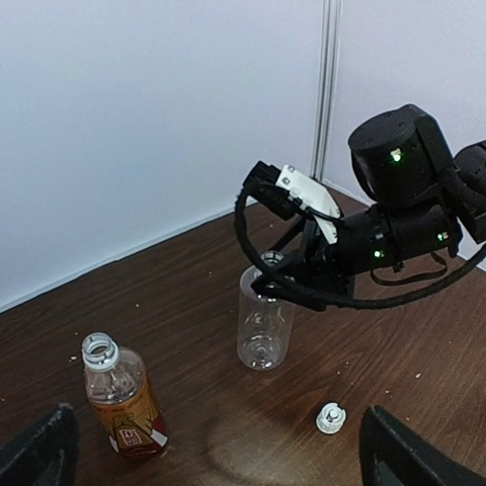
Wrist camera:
In which direction and by how much should the end effector translate sideways to align with the bottle at (117, 384)? I need it in centimetres. -> 8.6 centimetres to the left, roughly.
gripper has to go left to reach the white cap at (331, 417)? Write 1 for yes and 0 for no. -> 0
From where this photo was taken, how far away is the bottle at (117, 384)? I need it in centimetres. -> Close to 26.8 centimetres.
